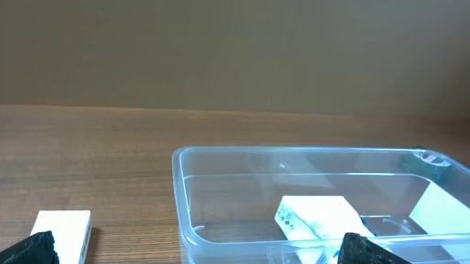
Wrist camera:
* **the container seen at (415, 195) left or right of hand:** right
* **the container distance from viewpoint (cm):** 35.9
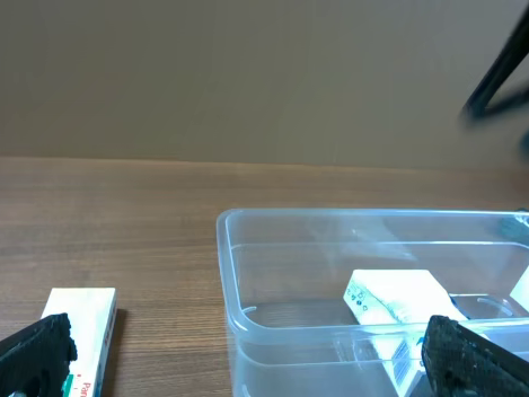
* **the container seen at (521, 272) left or right of hand:** right
* **the container distance from viewpoint (cm):** 35.6
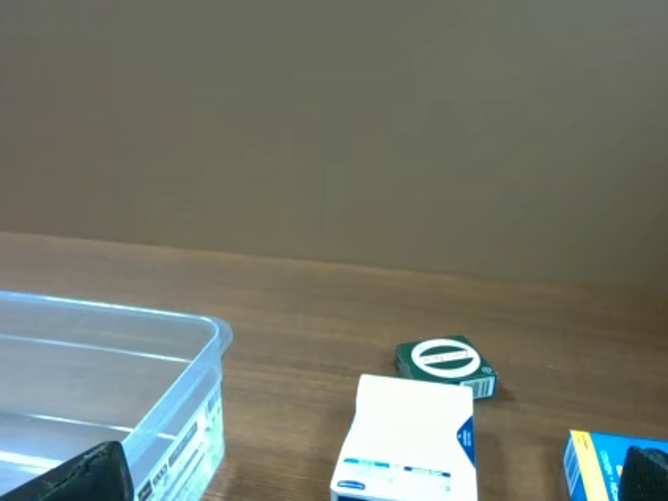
* **the blue box seen at (594, 449) left or right of hand:** right
* **the white box seen at (405, 478) distance from viewpoint (cm):** 29.2
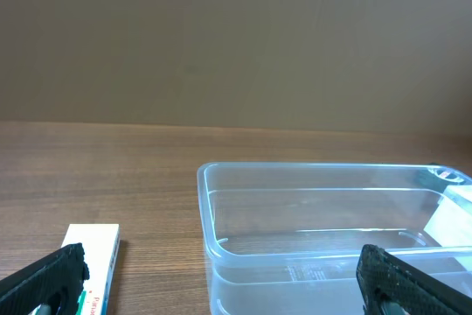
* **the container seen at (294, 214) left or right of hand:** right
* **the container distance from viewpoint (cm):** 34.5
